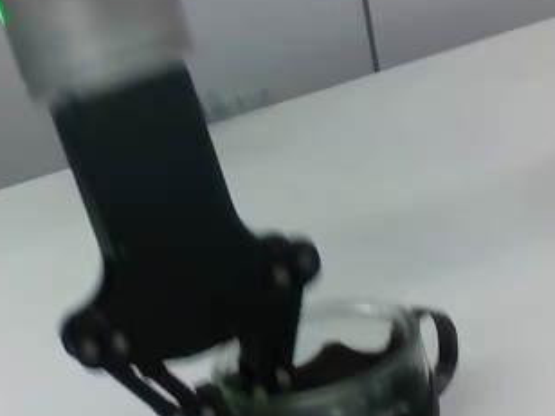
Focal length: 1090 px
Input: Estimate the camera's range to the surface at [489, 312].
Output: 51.9cm.
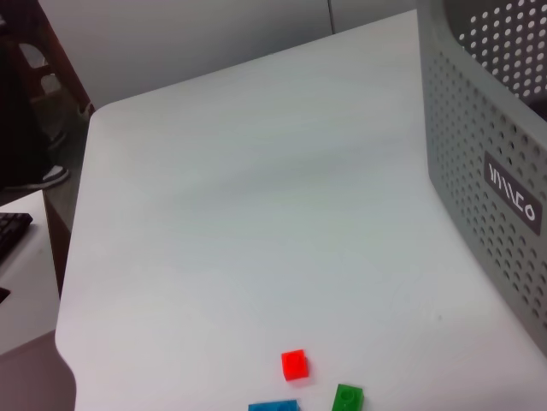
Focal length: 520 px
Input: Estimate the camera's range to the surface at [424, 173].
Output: 45.5cm.
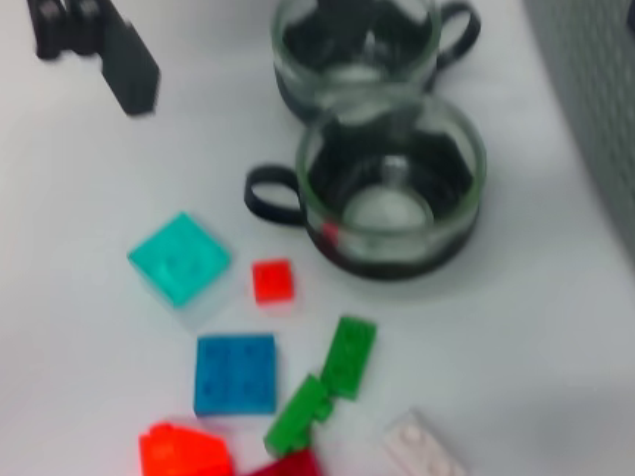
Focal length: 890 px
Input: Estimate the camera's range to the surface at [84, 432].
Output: 34.3cm.
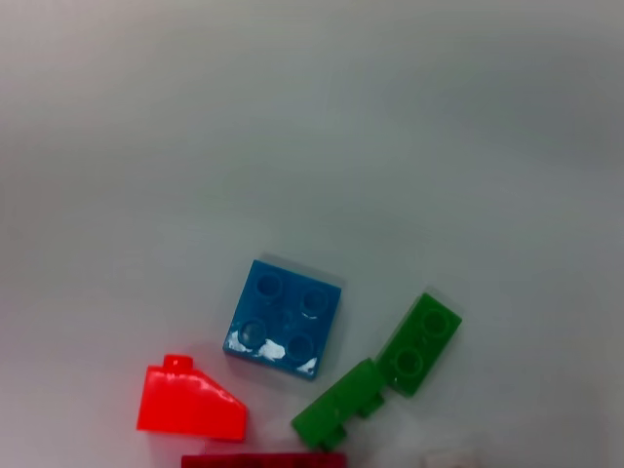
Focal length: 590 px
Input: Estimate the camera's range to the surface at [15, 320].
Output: 19.3cm.
